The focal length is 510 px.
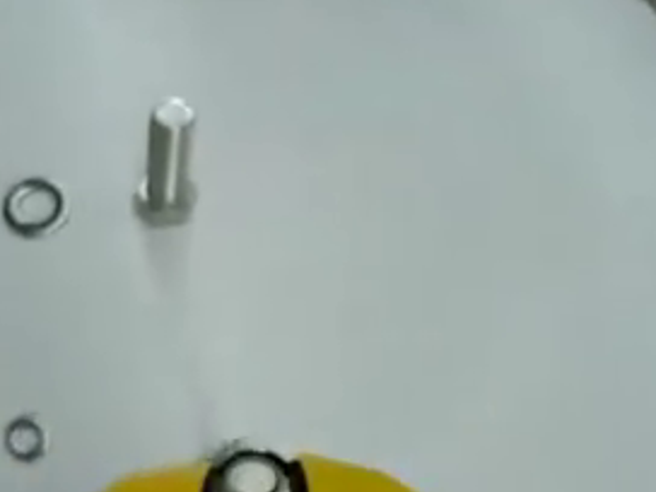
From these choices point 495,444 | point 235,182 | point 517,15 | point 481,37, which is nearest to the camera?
point 495,444

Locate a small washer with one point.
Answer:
(247, 481)

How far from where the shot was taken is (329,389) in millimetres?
230

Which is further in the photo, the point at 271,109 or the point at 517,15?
the point at 517,15

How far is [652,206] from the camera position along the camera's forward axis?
40.4 centimetres

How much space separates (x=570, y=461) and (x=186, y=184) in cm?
25.7

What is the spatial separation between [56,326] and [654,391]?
14.56 inches

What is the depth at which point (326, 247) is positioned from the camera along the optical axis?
27.0 centimetres

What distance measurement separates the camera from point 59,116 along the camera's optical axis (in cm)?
26.0

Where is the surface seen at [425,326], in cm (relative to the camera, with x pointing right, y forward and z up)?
(5.2, 26.4, -4.2)

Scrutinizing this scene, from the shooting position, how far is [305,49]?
0.35 meters

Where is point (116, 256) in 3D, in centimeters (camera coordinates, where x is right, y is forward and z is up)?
(-10.0, 22.9, -0.5)

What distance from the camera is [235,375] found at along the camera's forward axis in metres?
0.22

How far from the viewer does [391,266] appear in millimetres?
276

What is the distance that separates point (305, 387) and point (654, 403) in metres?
0.25

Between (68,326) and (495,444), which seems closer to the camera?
(68,326)

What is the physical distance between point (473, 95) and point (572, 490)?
293 mm

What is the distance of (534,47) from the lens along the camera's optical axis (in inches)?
18.83
